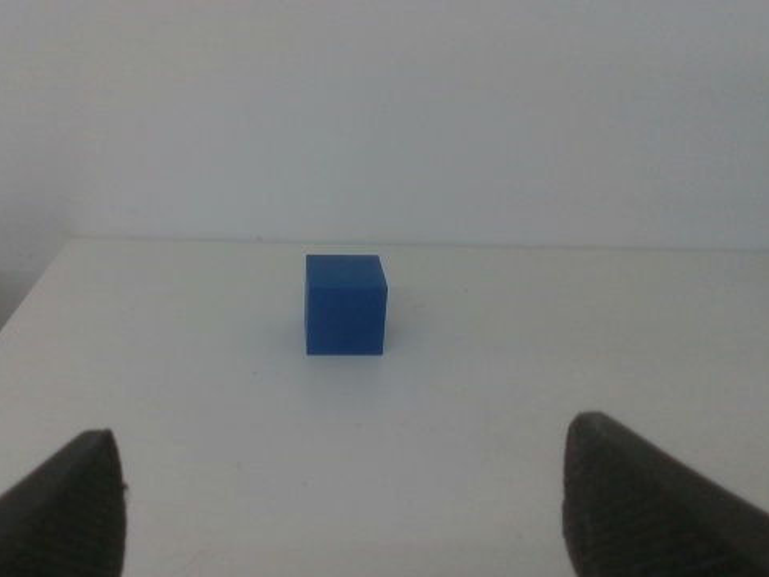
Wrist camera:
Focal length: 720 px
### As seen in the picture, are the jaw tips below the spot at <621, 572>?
no

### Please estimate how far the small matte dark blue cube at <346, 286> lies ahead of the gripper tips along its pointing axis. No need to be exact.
335 millimetres

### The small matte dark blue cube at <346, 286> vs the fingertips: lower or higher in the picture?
higher

